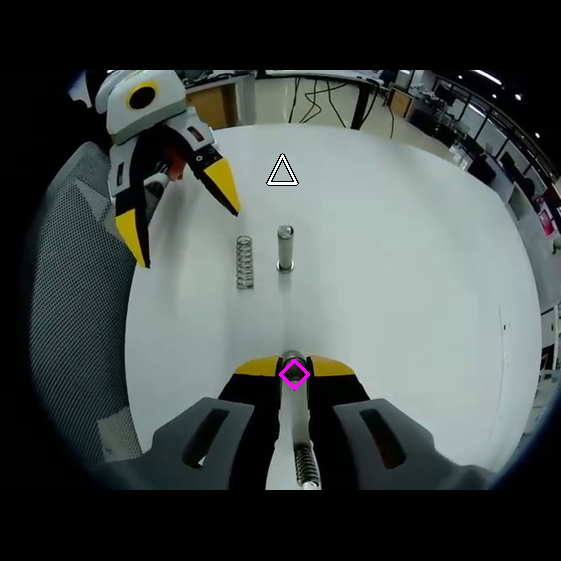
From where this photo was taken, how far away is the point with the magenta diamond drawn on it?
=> 4.1 inches
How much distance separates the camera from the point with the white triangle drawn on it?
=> 9.3 inches
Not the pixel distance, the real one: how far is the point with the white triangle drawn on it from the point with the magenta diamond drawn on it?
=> 10.0 inches
